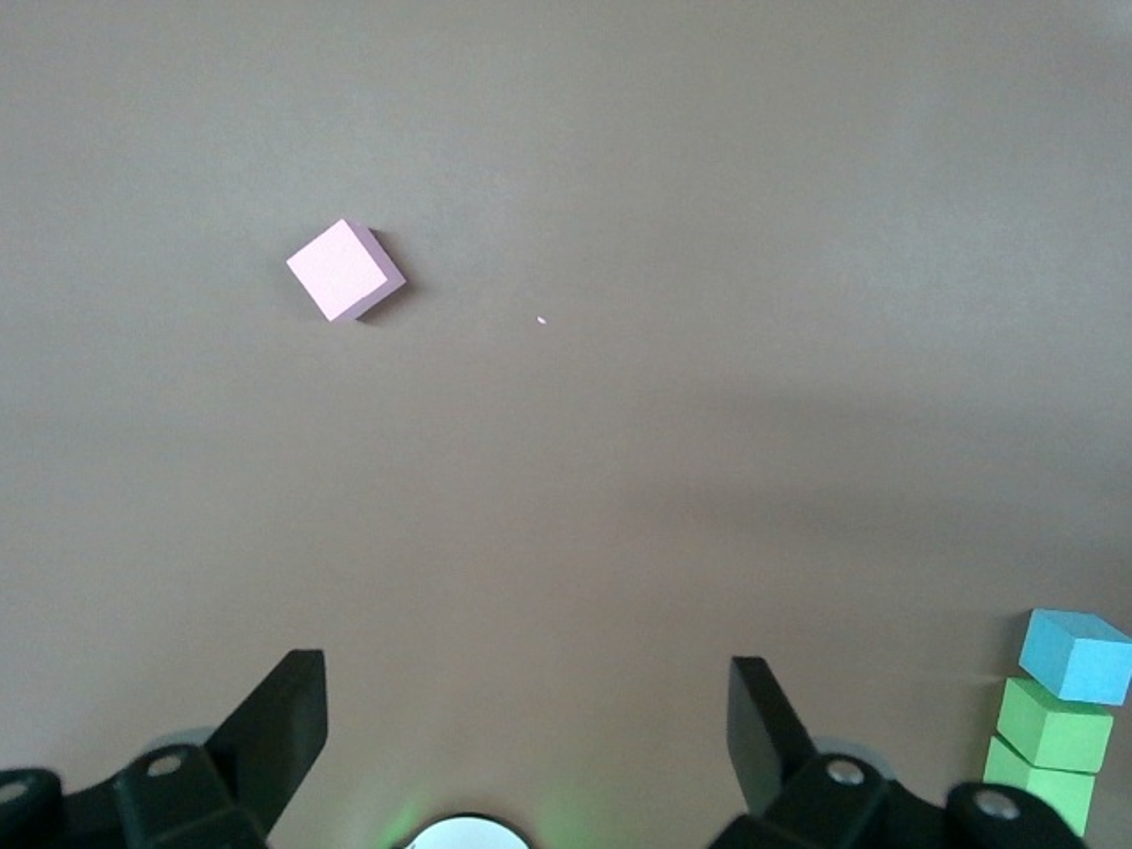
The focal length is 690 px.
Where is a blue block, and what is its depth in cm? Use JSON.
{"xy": [1074, 653], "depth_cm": 61.8}
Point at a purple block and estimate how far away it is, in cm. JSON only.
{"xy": [344, 269], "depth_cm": 55.5}
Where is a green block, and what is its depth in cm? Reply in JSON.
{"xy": [1058, 734], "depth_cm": 63.6}
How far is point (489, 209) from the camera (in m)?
0.604
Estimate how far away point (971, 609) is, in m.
0.668
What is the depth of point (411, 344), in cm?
63.0
